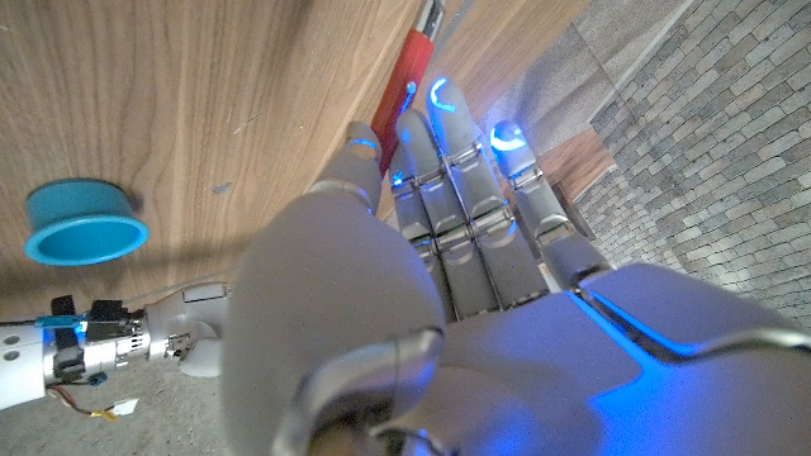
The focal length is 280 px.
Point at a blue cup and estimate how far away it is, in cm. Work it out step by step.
Position in the image: (89, 232)
Edges: (86, 179), (86, 264)
Size in the image = 264 - 179 = 85 px
Physical size ~ 7.6 cm
Distance from the camera = focal length * physical size / size in the image = 280 * 7.6 / 85 = 25.0 cm
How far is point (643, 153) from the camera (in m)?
0.47
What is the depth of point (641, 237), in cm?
49.4
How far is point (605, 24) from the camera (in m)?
0.46
